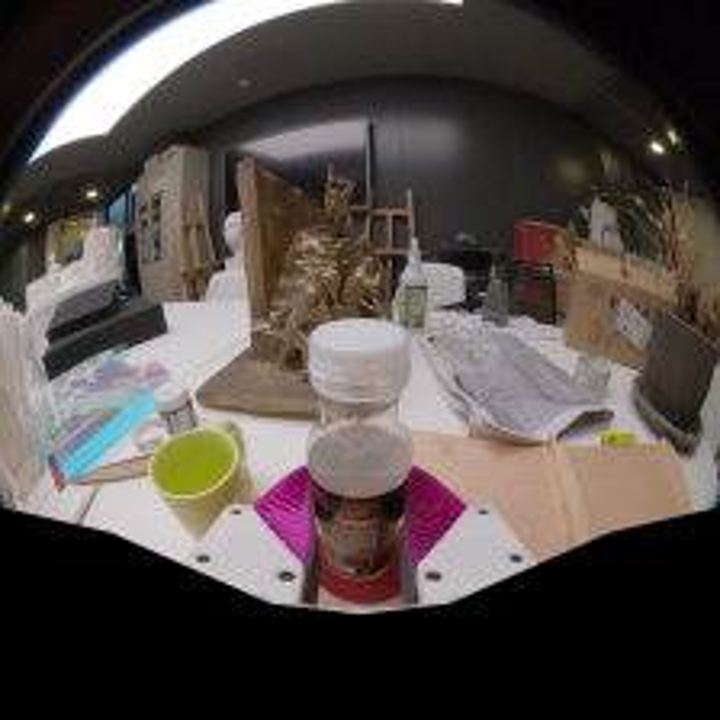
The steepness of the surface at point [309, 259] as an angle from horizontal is 62°.
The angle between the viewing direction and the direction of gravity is 65°.
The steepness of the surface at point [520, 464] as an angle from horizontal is 0°.
